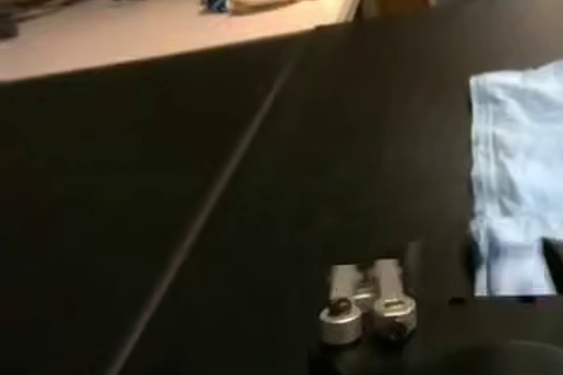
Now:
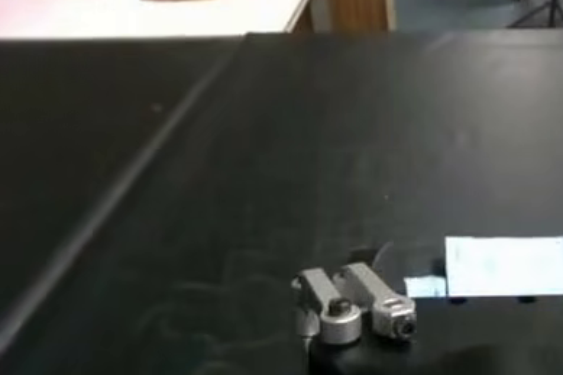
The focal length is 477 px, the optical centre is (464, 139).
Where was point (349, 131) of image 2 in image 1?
[404, 82]
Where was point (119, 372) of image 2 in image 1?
[272, 233]
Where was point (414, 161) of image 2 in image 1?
[456, 95]
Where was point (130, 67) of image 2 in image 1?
[234, 63]
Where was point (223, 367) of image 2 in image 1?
[336, 224]
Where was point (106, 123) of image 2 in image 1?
[227, 101]
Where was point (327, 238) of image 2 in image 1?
[396, 149]
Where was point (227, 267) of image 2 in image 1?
[329, 173]
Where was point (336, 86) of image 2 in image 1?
[391, 53]
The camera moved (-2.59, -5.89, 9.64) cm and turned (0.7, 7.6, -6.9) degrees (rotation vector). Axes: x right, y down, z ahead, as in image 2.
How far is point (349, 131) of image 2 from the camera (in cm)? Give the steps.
Match in image 1: (404, 82)
Lens distortion: small
Corrected for the turn = (404, 82) rotated by (-0.7, -7.6, 6.9) degrees = (346, 76)
Disparity in y = 76 - 131 = -55 px
Pixels from centre = 76 - 139 = -63 px
Depth = (focal length * move down - pixels from centre * move ahead) / disparity = (477 * (-5.89) - (-63) * 9.64) / (-55) = (-2809.53 - (-607.32)) / (-55) = -2202.21 / (-55) = 40.0 cm
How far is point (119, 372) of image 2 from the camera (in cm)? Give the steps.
Match in image 1: (272, 233)
Lens distortion: small
Corrected for the turn = (272, 233) rotated by (-0.7, -7.6, 6.9) degrees = (182, 216)
Disparity in y = 216 - 372 = -156 px
Pixels from centre = 216 - 139 = 77 px
Depth = (focal length * move down - pixels from centre * move ahead) / disparity = (477 * (-5.89) - 77 * 9.64) / (-156) = (-2809.53 - 742.28) / (-156) = -3551.81 / (-156) = 22.8 cm
